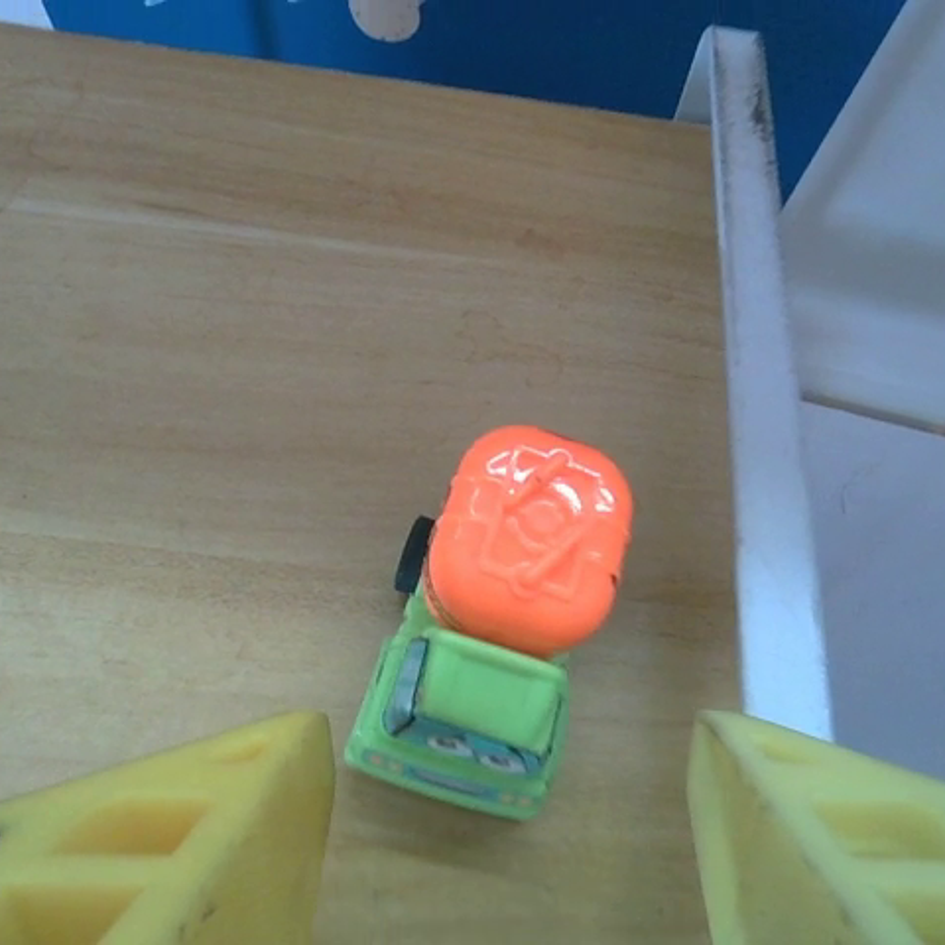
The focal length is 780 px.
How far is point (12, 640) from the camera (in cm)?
12.0
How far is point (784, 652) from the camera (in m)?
0.11
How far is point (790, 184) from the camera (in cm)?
41.3
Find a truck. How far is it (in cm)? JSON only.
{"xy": [508, 579], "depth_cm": 9.7}
